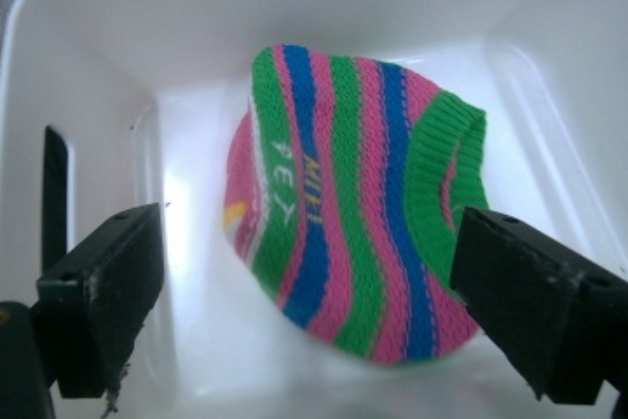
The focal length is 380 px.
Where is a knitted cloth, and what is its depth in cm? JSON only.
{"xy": [353, 168], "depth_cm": 19.5}
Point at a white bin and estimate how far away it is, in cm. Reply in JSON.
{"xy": [124, 70], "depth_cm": 21.2}
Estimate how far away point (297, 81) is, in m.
0.185
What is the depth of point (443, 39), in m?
0.235
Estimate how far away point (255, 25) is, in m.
0.210
